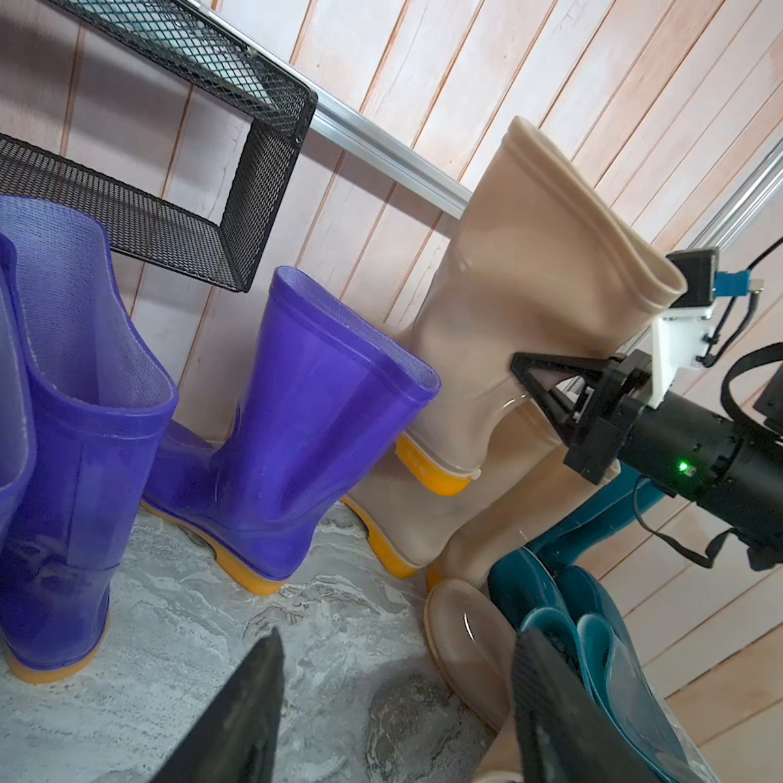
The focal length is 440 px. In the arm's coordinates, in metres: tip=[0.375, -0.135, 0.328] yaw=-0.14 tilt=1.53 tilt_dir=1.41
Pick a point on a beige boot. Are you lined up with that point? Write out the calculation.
Beige boot: at (528, 271)
Going straight down, the gripper lands: below the image
Error right in the image ~ 0.067 m
Error up in the image ~ 0.238 m
Image right, in the arm's axes = (cos(yaw), sin(yaw)) = (cos(-0.14), sin(-0.14)) = (0.990, -0.140)
Image up, in the arm's axes = (-sin(yaw), cos(yaw)) = (0.140, 0.990)
Move = error right * image right + error up * image up = 0.067 * (0.990, -0.140) + 0.238 * (0.140, 0.990) = (0.100, 0.226) m
Goal = tip + move = (0.375, -0.135) + (0.100, 0.226) = (0.475, 0.091) m
Distance to move = sqrt(0.100**2 + 0.226**2) = 0.247 m
Lined up (within 0.02 m)? 0.247 >= 0.02, so no
